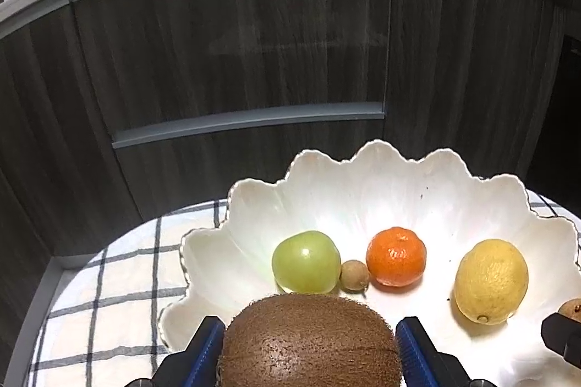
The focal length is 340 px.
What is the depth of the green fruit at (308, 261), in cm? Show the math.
Actual size ≈ 4.7 cm
Edges: (272, 261), (340, 261)
Apparent size = 340 − 272 = 68 px
Distance from the camera = focal length × actual size ÷ apparent size = 340 × 4.7 ÷ 68 = 23.5 cm
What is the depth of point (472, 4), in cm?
48.7
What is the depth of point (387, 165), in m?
0.286
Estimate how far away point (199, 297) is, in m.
0.200
